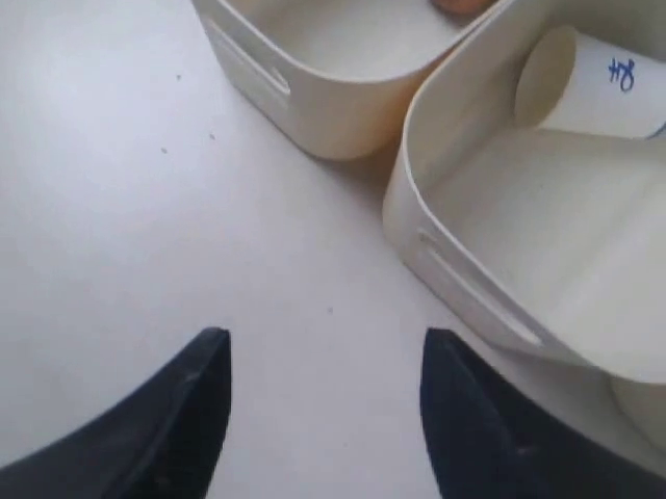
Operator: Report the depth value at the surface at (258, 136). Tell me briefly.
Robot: The surface at (258, 136) is at a depth of 15.1 in.
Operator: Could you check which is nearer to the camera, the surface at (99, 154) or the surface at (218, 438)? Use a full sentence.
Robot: Measured from the camera, the closer of the surface at (99, 154) and the surface at (218, 438) is the surface at (218, 438).
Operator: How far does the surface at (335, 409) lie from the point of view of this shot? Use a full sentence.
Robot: The camera is separated from the surface at (335, 409) by 13.3 in.
